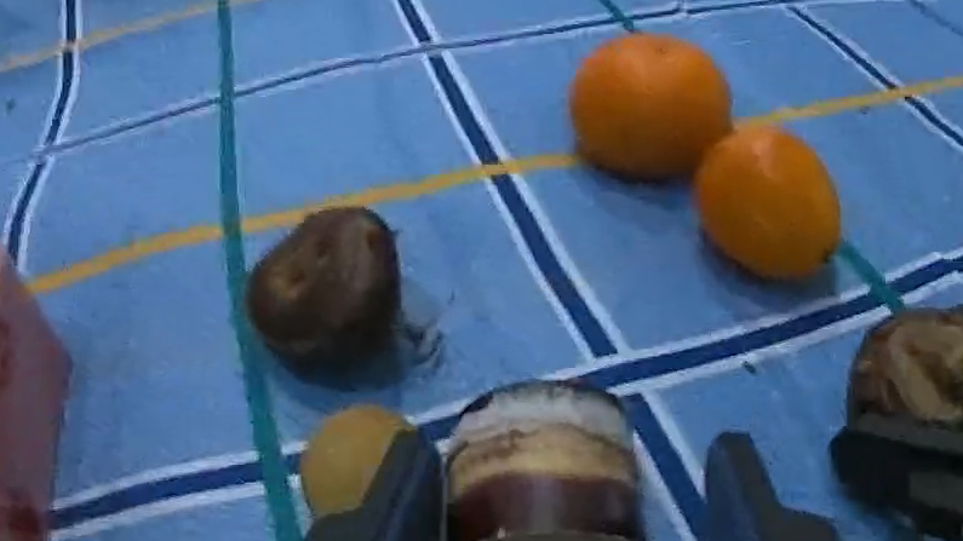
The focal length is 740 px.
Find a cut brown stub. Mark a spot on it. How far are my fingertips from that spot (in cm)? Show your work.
Where the fingertips would meet: at (572, 459), depth ≈ 13.1 cm
Cut brown stub: at (544, 489), depth ≈ 11.1 cm
Ahead = object depth - fingertip depth = 11.1 - 13.1 = -2.0 cm
Right of the fingertips ≈ -0.4 cm
Down from the fingertips ≈ 0.0 cm
Distance = sqrt(ahead^2 + right^2 + down^2) = sqrt((-2.0)^2 + (-0.4)^2 + 0.0^2) = 2.0 cm
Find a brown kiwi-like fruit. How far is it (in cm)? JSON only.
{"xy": [322, 298], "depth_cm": 15.0}
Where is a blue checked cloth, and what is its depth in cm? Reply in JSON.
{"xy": [268, 30], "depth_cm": 27.8}
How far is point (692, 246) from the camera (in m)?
0.193
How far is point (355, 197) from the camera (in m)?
0.205
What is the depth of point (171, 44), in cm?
27.2
